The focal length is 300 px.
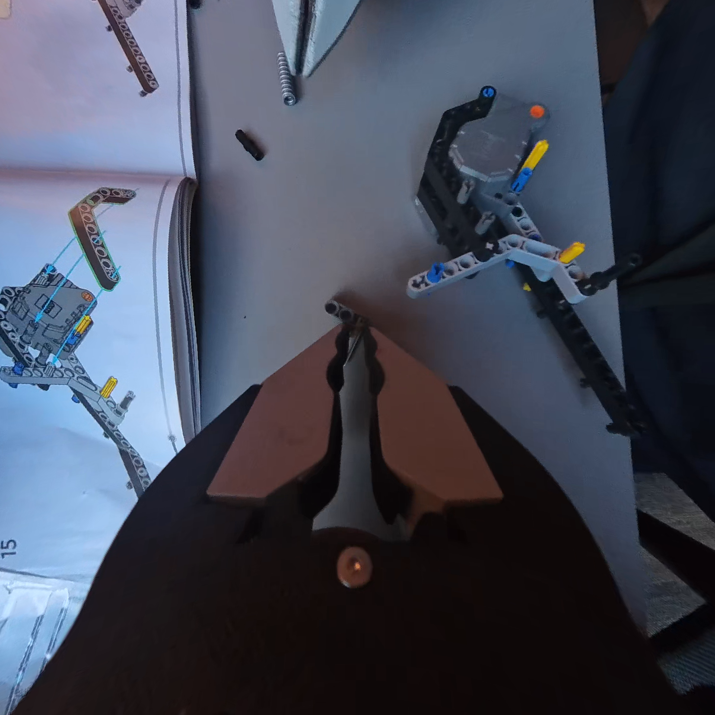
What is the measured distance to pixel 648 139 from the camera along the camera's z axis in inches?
7.45

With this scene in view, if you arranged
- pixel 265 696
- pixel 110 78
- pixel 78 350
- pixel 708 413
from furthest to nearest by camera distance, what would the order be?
pixel 708 413, pixel 110 78, pixel 78 350, pixel 265 696

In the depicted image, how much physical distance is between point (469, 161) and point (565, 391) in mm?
126

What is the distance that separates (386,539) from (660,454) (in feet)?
0.698

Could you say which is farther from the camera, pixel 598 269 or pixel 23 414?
pixel 598 269

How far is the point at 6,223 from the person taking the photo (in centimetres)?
11.8

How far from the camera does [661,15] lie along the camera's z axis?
0.192 meters

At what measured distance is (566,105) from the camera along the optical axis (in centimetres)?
17.5

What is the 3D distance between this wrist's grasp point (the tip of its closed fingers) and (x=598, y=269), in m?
0.142

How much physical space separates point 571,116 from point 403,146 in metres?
0.103

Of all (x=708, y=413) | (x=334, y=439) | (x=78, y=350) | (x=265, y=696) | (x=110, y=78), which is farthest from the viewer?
(x=708, y=413)

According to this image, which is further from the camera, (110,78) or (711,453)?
(711,453)

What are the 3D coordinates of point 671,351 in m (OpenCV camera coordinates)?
(0.193, -0.004, 0.185)

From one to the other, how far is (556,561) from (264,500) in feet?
0.185

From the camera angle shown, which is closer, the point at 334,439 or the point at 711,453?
the point at 334,439

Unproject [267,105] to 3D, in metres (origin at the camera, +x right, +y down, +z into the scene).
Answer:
(-0.048, -0.134, 0.160)

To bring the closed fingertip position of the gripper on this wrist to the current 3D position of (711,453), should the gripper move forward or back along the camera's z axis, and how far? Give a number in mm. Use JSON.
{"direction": "forward", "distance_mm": 24}

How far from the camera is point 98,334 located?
0.403 feet

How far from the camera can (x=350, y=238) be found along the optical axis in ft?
0.521

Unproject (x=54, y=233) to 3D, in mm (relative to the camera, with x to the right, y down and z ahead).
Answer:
(-120, -49, 119)

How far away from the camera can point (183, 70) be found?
154mm

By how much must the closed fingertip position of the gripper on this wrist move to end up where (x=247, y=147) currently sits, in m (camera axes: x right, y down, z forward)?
(-0.056, -0.092, 0.001)

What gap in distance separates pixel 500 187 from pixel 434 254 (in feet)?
0.135

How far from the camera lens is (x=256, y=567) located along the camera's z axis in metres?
0.050

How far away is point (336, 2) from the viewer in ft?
0.344

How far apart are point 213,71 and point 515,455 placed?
226 millimetres

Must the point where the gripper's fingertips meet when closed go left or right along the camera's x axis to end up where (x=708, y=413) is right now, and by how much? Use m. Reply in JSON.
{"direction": "right", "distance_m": 0.202}
